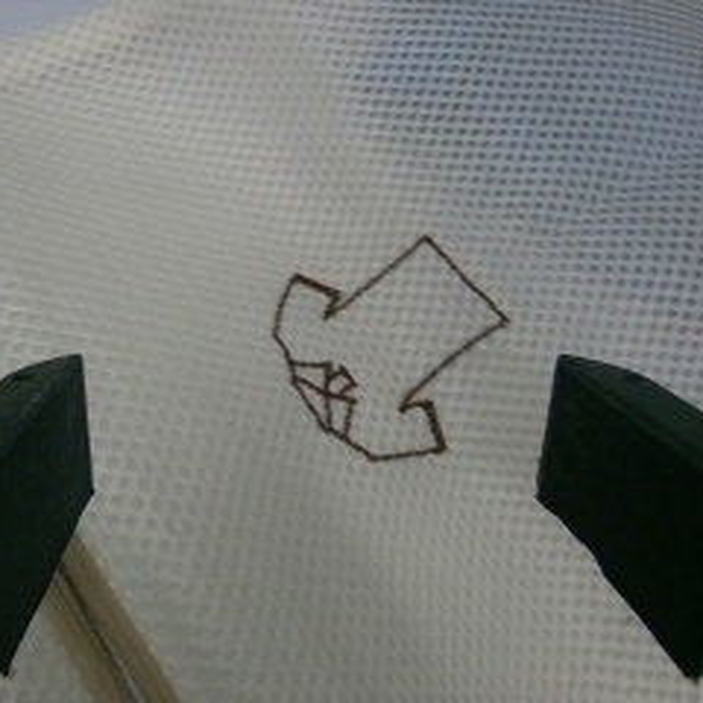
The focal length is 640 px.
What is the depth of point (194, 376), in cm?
16.5
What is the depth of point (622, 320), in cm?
18.2
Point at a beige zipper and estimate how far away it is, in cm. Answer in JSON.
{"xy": [118, 669], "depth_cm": 13.9}
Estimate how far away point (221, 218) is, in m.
0.19
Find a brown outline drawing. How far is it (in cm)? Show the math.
Pixel: (300, 279)
Endpoints: (294, 385), (507, 321)
Apparent span = sqrt((507 - 294)^2 + (385 - 321)^2) = 222 px
Real span: about 6.5 cm
Depth = focal length * real span / apparent span = 640 * 6.5 / 222 = 18.7 cm
